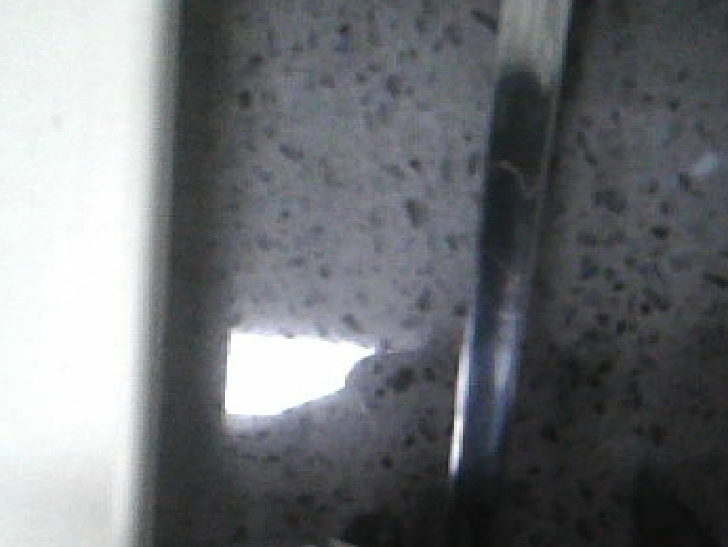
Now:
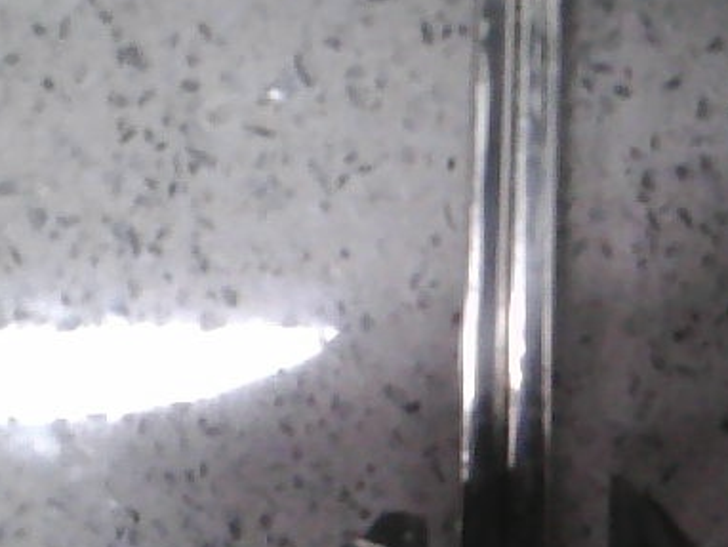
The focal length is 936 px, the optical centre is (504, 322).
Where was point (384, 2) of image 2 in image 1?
out of view
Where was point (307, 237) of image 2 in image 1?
out of view
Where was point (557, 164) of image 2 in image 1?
out of view
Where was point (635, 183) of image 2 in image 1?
out of view
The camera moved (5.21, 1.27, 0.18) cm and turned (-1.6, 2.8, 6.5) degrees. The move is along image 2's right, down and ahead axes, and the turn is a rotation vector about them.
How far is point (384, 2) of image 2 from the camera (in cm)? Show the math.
Match in image 1: out of view, so can't triangulate
Depth by eye ≈ 11.7 cm
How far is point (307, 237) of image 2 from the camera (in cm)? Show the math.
Match in image 1: out of view, so can't triangulate
Depth by eye ≈ 12.1 cm
